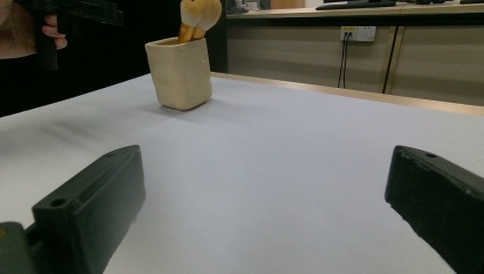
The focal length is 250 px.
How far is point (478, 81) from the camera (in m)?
1.149
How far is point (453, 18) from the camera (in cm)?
81.6
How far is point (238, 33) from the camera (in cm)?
168.2
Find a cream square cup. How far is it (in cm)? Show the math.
Pixel: (178, 63)
Opposite edges: (152, 78), (208, 69)
Span in pixels = √((208 - 152)² + (78 - 69)²) = 57 px
Physical span ≈ 9.5 cm
Distance = focal length × physical span / span in pixels = 250 × 9.5 / 57 = 41.7 cm
